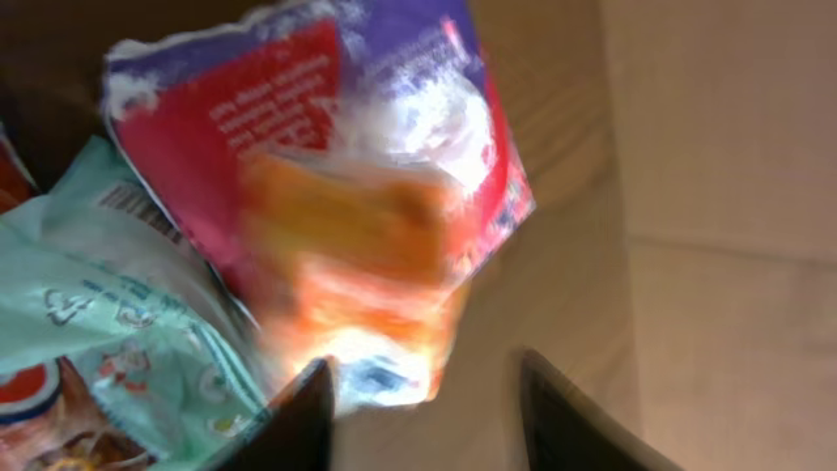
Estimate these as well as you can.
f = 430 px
(1) Tell me which way, left or right, the TCP should go for the teal packet @ <123, 326>.
Solution: Pretty sure it's left.
(2) What's the approach distance from the fingertips to the teal packet @ <123, 326>?
Solution: 1.6 cm along the approach axis.
(3) Along the hand's up/down axis, how far is the teal packet @ <123, 326> from the gripper's pointing line?
Solution: 0.4 cm up in the wrist view.
